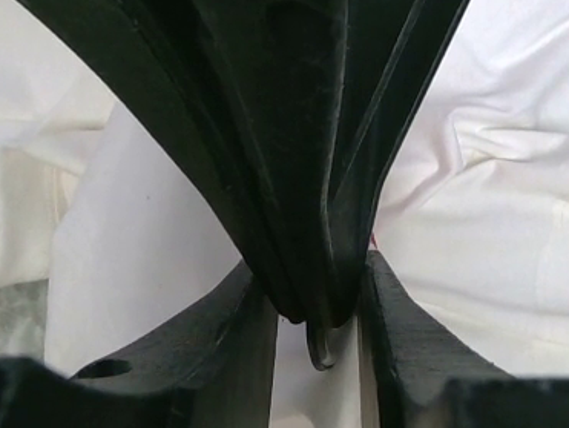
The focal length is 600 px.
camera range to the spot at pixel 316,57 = 2.7 inches
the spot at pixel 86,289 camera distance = 7.8 inches
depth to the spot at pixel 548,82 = 12.5 inches
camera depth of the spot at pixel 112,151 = 7.7 inches
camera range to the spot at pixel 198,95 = 3.2 inches
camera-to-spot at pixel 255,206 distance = 3.9 inches
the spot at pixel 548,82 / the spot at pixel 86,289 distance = 10.2 inches
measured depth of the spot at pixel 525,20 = 12.5 inches
